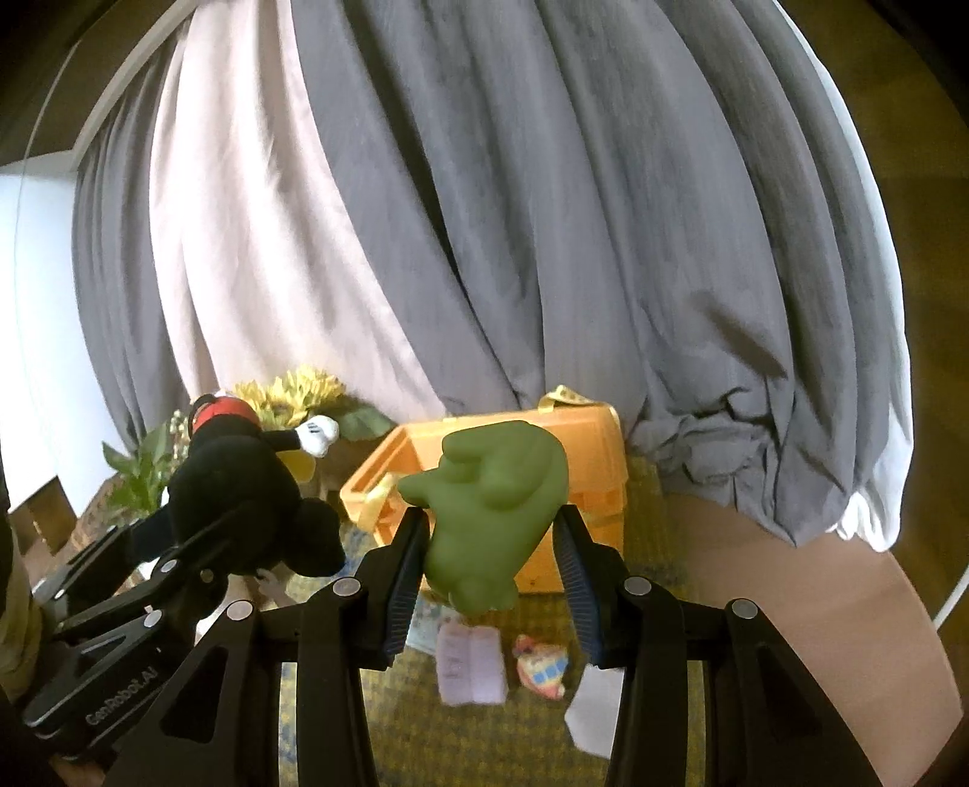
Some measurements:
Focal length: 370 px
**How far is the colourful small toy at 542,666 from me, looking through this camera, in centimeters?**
Its depth is about 25.0 cm.

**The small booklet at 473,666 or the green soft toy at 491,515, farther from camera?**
The small booklet is deeper.

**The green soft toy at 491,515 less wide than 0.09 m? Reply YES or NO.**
YES

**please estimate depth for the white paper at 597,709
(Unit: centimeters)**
The depth is 22.0 cm.

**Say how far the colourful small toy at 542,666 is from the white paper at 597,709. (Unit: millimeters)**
61 mm or so.

